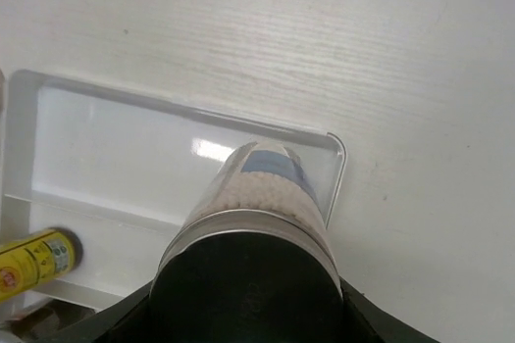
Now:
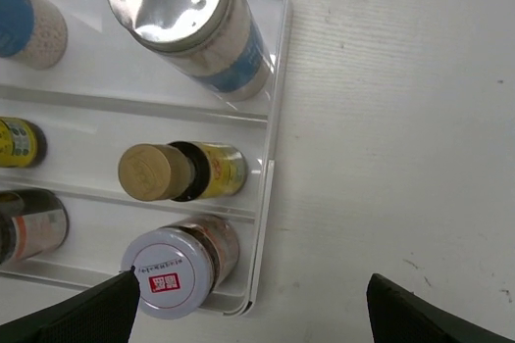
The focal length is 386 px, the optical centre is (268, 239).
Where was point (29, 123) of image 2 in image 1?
[68, 234]
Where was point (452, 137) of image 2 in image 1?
[477, 292]
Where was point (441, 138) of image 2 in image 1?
[467, 292]
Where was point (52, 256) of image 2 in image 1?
out of view
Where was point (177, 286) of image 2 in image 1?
out of view
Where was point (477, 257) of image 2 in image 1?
out of view
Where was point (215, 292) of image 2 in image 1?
out of view
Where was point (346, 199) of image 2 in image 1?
hidden
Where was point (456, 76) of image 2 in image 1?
[488, 240]
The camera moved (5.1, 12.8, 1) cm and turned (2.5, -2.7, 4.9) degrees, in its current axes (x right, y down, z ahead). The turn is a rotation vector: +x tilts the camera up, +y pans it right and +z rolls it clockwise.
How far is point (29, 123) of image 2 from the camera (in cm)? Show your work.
Match in image 1: (68, 234)
Lens distortion: small
With the camera's turn undone = (68, 234) rotated by (-2.5, 2.7, -4.9) degrees = (91, 267)
Parallax in y = 267 - 123 = 144 px
Pixels from centre = 267 - 239 = 28 px
Depth = (focal length * move down - pixels from centre * move ahead) / parallax = (386 * 12.8 - 28 * 1) / 144 = (4940.8 - 28) / 144 = 4912.8 / 144 = 34.1 cm
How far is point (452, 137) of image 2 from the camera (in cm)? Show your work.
Match in image 1: (477, 292)
Lens distortion: small
With the camera's turn undone = (477, 292) rotated by (-2.5, 2.7, -4.9) degrees = (507, 291)
Parallax in y = 291 - 137 = 154 px
Pixels from centre = 291 - 239 = 52 px
Depth = (focal length * move down - pixels from centre * move ahead) / parallax = (386 * 12.8 - 52 * 1) / 154 = (4940.8 - 52) / 154 = 4888.8 / 154 = 31.7 cm
